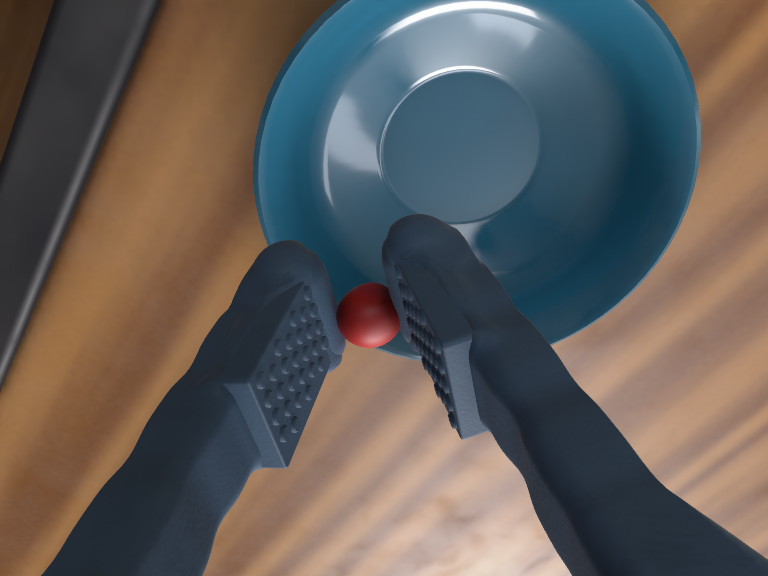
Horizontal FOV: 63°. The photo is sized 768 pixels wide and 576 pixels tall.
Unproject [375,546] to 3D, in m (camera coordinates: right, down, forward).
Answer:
(-0.005, 0.157, 0.377)

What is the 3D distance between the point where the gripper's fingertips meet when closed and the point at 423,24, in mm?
111

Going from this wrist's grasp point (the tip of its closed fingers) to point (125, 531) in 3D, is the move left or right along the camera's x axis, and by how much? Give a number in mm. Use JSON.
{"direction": "left", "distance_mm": 29}

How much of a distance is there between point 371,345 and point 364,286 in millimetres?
13

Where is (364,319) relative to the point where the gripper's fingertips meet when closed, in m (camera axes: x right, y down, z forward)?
(0.001, 0.007, -0.009)

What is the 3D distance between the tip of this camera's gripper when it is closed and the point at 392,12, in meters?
0.11

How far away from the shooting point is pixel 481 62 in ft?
0.71

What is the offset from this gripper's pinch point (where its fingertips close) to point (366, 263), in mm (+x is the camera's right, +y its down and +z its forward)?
(-3, -9, 113)

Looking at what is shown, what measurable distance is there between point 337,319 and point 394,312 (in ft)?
0.04

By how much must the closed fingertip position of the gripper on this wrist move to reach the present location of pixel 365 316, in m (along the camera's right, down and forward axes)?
(0.001, 0.006, -0.009)

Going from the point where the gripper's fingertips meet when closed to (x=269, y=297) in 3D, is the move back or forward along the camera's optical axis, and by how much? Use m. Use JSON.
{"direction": "back", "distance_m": 0.018}

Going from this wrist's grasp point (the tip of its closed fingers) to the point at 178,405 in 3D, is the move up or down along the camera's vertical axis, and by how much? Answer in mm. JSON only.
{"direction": "down", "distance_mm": 19}

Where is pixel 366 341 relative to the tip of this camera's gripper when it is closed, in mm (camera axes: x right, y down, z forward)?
(1, 12, -6)

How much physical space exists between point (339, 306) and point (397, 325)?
0.01m

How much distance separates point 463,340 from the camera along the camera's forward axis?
9.6 centimetres

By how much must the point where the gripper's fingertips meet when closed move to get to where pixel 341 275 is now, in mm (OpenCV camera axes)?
(-12, -4, 104)

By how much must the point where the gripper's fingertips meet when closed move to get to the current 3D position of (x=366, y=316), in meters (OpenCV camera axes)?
(0.001, 0.006, -0.009)

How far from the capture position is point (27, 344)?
29.0 centimetres

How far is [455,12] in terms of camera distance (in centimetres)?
20.2

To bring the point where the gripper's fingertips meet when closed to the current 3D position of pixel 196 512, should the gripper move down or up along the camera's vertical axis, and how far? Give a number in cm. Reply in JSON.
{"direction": "down", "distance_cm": 3.3}
